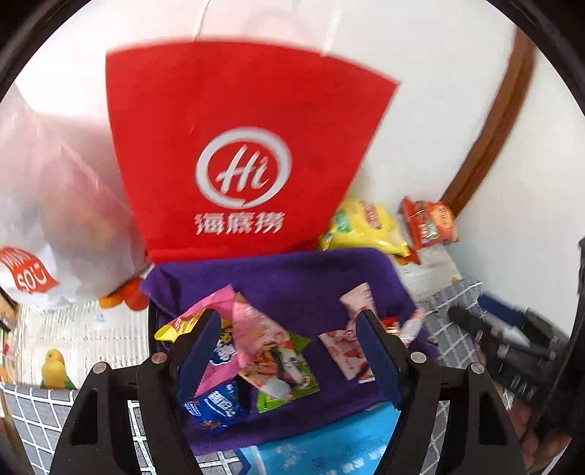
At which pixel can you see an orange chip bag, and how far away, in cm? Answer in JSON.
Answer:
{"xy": [429, 223], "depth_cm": 42.7}

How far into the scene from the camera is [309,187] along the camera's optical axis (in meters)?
0.219

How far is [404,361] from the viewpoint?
0.232 ft

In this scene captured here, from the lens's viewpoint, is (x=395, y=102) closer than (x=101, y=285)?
No

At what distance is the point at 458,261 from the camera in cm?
52.3

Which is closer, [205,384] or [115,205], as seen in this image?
[205,384]

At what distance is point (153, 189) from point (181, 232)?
0.065 meters

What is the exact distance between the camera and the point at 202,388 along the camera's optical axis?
5.98 inches

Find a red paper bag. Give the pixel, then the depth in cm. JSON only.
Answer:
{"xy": [241, 157], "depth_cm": 17.4}

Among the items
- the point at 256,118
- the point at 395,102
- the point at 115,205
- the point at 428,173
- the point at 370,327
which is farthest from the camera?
the point at 428,173

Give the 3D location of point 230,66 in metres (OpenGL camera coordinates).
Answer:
(-0.039, 0.125, -0.107)

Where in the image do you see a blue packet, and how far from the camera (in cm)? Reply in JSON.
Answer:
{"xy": [215, 405], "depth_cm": 14.9}

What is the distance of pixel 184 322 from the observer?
0.179 m

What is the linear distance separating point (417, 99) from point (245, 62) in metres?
0.335

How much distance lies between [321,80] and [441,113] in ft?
1.196

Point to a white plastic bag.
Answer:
[47,204]

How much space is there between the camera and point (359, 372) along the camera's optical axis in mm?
236

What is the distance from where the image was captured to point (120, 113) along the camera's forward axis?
0.104 m

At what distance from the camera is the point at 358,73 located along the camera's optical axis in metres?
0.124

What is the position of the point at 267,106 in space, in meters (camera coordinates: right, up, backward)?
(-0.015, 0.109, -0.141)

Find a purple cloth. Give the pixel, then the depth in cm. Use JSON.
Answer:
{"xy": [292, 278], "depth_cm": 30.3}

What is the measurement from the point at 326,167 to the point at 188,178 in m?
0.126

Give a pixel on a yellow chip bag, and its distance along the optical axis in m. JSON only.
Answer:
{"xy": [361, 226], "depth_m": 0.351}
